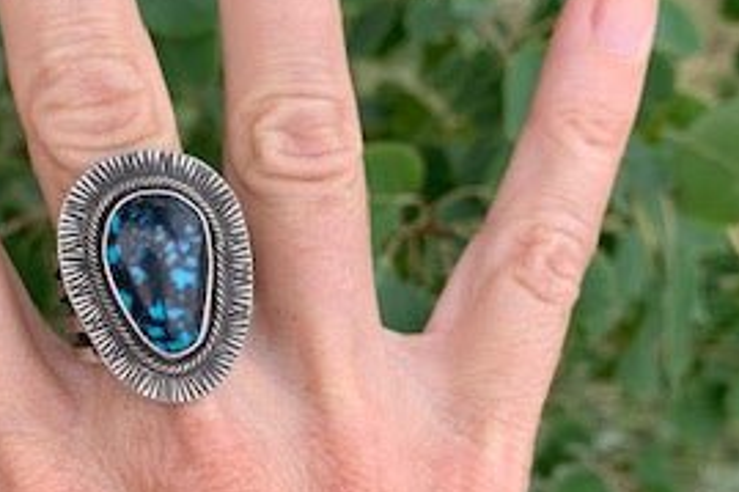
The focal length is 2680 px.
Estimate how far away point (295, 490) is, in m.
0.349
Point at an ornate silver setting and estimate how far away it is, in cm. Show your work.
Position in the image: (103, 295)
Endpoints: (127, 152), (188, 399)
Size in pixels = sqrt((188 - 127)^2 + (399 - 152)^2) = 254 px
Physical size: about 3.2 cm
Depth = focal length * physical size / size in pixels = 2680 * 3.2 / 254 = 33.8 cm
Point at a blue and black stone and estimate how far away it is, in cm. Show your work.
Position in the image: (160, 267)
Endpoints: (144, 191), (179, 355)
Size in pixels = sqrt((179 - 144)^2 + (355 - 191)^2) = 168 px
Physical size: about 2.1 cm
Depth = focal length * physical size / size in pixels = 2680 * 2.1 / 168 = 33.5 cm
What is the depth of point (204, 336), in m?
0.332
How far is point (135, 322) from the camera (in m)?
0.328
